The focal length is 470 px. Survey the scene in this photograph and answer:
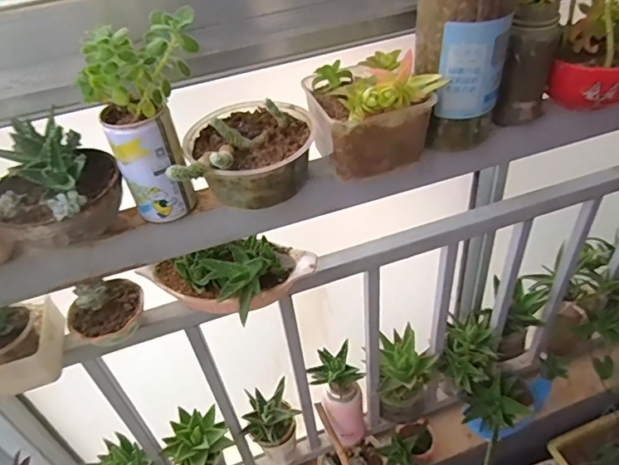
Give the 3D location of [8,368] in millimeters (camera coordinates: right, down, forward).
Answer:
(-340, 153, 533)

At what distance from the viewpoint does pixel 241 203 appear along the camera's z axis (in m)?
0.504

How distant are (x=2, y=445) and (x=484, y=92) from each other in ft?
2.612

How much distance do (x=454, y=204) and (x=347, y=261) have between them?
1.418 feet

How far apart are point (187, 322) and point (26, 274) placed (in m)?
0.203

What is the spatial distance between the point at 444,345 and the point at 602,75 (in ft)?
1.724

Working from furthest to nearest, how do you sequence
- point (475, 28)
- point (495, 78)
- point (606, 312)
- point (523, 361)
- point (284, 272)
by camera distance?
1. point (523, 361)
2. point (606, 312)
3. point (284, 272)
4. point (495, 78)
5. point (475, 28)

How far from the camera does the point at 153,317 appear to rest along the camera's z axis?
24.39 inches

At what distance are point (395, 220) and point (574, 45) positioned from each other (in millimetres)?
548

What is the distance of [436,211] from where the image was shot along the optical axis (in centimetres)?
104.3

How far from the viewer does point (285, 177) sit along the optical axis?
1.588 ft

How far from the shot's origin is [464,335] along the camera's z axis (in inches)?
36.32

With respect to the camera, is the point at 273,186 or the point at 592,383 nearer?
the point at 273,186

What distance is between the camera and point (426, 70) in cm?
50.6

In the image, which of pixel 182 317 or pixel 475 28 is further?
pixel 182 317

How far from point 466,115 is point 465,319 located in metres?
0.550

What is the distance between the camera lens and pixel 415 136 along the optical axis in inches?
20.19

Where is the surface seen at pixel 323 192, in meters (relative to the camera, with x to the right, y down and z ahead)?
(0.016, -0.048, 0.564)

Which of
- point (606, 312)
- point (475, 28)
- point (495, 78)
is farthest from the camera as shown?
point (606, 312)

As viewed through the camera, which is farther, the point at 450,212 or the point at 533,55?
the point at 450,212

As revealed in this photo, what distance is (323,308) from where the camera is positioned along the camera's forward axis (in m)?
0.935

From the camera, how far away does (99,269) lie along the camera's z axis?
52.3 cm

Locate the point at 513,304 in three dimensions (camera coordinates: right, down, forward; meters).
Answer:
(0.391, 0.138, 0.904)
